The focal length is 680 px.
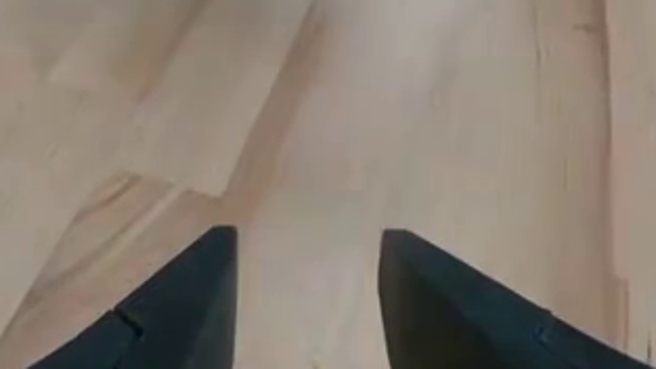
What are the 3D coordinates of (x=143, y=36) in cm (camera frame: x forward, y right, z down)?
(29.5, -8.2, -6.6)

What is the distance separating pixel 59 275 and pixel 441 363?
16.7cm

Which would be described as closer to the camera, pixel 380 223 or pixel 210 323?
pixel 210 323

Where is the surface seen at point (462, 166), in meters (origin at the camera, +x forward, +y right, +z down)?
(0.268, 0.050, -0.007)

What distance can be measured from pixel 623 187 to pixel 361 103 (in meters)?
0.104

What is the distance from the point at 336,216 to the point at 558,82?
126mm

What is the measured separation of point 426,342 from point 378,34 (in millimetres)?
241

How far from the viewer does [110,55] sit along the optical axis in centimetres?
28.5

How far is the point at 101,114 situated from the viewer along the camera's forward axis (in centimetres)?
26.3

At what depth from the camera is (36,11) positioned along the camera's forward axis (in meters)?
0.298

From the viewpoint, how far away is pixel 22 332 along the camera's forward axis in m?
0.205

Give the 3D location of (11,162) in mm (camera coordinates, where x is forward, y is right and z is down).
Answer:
(244, -118, -8)

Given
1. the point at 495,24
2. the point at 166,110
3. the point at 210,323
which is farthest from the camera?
the point at 495,24

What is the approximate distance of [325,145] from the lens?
26.7 cm

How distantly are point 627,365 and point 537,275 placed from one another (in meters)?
0.177

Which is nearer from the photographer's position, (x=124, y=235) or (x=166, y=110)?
(x=124, y=235)

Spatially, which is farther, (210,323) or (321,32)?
(321,32)

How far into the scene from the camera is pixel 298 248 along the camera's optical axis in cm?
23.6

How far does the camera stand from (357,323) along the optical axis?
0.221 m

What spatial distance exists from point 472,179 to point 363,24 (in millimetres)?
96

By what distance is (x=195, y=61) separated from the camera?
0.947 feet

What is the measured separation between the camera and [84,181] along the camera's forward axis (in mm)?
242

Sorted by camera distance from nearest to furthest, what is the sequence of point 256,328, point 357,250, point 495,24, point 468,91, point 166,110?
1. point 256,328
2. point 357,250
3. point 166,110
4. point 468,91
5. point 495,24
